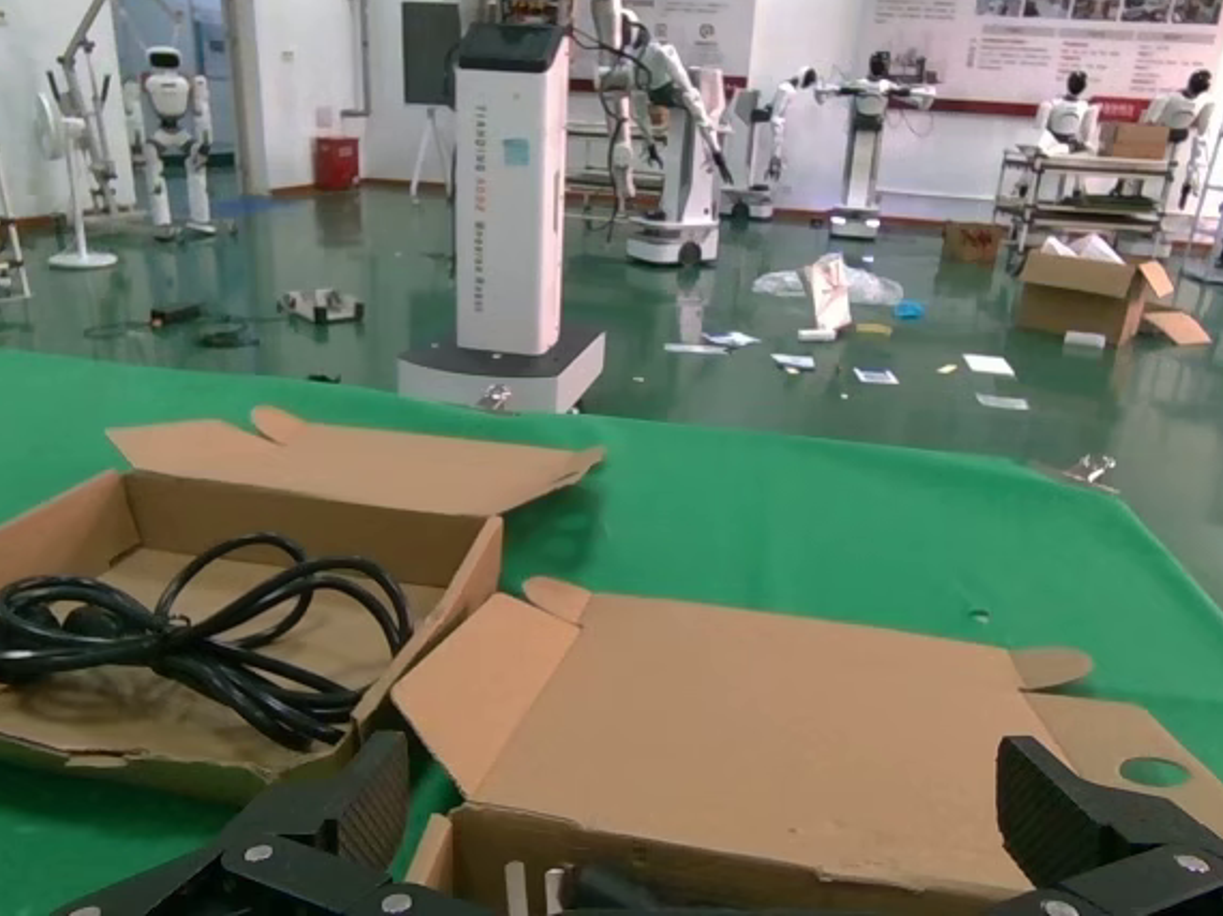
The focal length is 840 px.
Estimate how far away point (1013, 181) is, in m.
6.506
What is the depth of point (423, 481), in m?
0.583
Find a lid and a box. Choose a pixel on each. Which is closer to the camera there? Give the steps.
Lid: at (187, 449), depth ≈ 58.7 cm
Box: at (410, 503), depth ≈ 51.5 cm
Depths: 51.5 < 58.7
Answer: box
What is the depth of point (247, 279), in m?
4.597
